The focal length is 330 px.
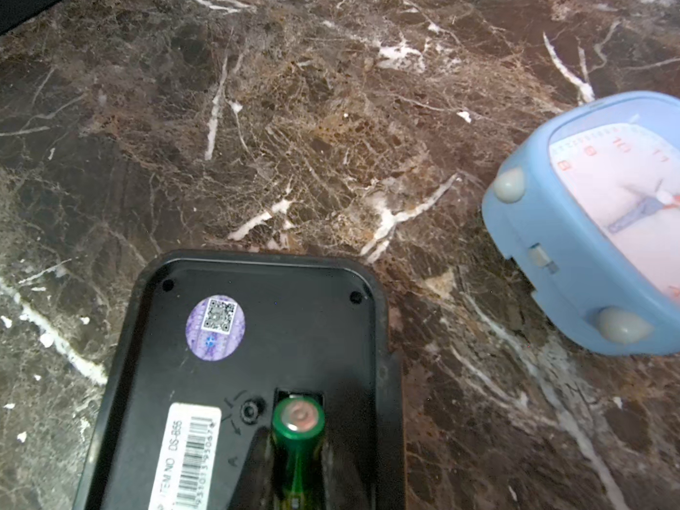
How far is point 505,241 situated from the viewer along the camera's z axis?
0.513 ft

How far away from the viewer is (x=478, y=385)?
15.2 cm

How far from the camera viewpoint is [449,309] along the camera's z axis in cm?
16.4

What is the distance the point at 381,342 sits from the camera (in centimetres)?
12.1

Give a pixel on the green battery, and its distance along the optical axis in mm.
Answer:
[298,439], 78 mm

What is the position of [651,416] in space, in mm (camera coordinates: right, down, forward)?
(124, 61, 152)

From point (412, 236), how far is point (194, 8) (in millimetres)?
242

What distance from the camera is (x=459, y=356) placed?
0.156m

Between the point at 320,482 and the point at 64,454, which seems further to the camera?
the point at 64,454

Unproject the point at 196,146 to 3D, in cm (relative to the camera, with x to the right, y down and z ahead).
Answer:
(-9.1, -6.4, 19.6)

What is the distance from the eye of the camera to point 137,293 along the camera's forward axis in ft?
0.388

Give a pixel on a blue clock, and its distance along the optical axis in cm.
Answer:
(563, 257), 13.3 cm

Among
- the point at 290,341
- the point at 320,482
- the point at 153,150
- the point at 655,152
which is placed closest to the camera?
the point at 320,482

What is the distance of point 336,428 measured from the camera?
0.110 metres

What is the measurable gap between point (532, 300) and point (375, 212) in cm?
8.3

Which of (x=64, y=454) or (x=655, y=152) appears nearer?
(x=64, y=454)

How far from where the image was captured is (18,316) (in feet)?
0.496

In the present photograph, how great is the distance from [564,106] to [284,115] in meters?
0.166

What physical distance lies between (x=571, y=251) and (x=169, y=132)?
217mm
